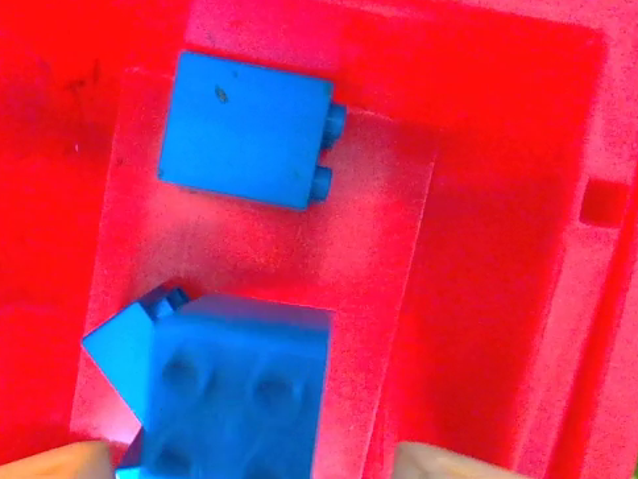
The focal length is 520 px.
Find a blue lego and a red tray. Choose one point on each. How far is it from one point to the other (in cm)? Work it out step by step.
Blue lego: pixel (248, 132), depth ≈ 12.8 cm
Red tray: pixel (485, 250), depth ≈ 11.4 cm
Difference across the image ≈ 6.0 cm
Depth difference = 12.8 - 11.4 = 1.4 cm
Straight-line distance = √(difference across the image² + depth difference²) = √(6.0² + 1.4²) = 6.2 cm
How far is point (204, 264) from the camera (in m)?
0.163
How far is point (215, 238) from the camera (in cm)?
16.2
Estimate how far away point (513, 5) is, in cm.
8.2
